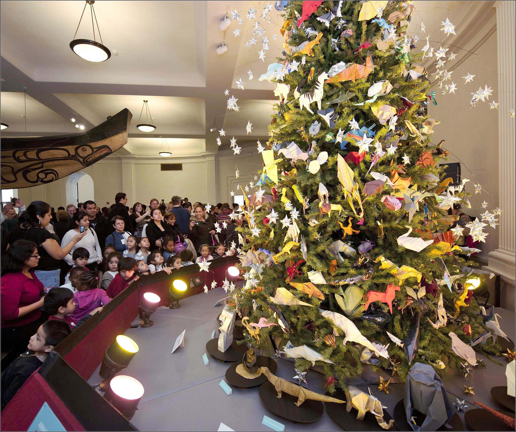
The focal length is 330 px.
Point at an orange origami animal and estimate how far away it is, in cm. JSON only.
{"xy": [353, 72], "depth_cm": 153.2}
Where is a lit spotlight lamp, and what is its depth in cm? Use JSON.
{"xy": [116, 358], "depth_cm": 154.0}
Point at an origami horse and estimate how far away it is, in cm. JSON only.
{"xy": [314, 94], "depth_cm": 158.2}
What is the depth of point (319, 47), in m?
1.638
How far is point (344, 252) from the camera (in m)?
1.586
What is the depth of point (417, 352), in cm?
155.3
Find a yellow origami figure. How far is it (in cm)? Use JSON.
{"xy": [348, 183], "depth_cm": 148.0}
